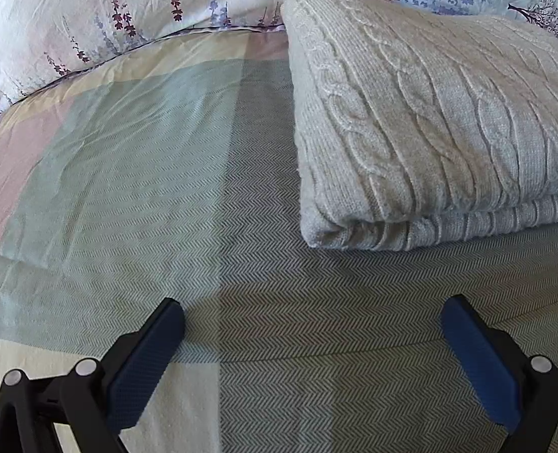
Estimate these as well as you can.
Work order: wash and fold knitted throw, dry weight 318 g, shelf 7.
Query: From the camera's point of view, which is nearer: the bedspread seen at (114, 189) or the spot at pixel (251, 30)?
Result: the bedspread seen at (114, 189)
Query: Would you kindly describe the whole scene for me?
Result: A folded, cable-knit piece of fabric rests on a surface covered with a muted cloth of large checks. Behind it is some pale fabric with a floral pattern. Two dark gripper fingers with bluish pads reach in from the bottom corners.
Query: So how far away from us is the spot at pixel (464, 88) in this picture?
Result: 4.2 in
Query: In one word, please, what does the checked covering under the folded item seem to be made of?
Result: Fabric
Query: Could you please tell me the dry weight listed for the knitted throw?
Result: 318 g
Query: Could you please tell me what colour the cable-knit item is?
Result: The cable-knit item is a light beige or cream colour.
